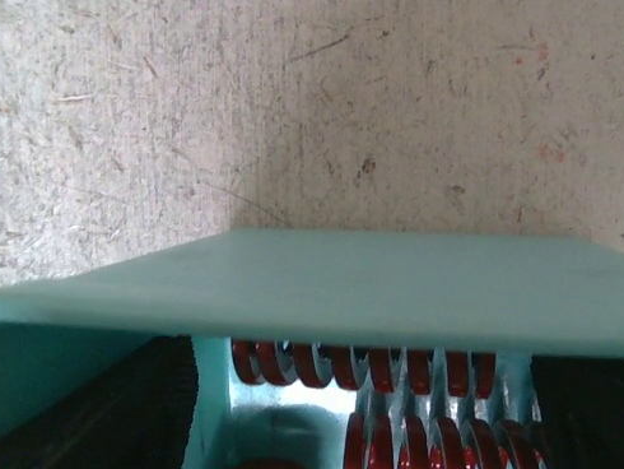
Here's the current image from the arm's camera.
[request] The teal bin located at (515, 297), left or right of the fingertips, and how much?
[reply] 0.020 metres to the right or so.
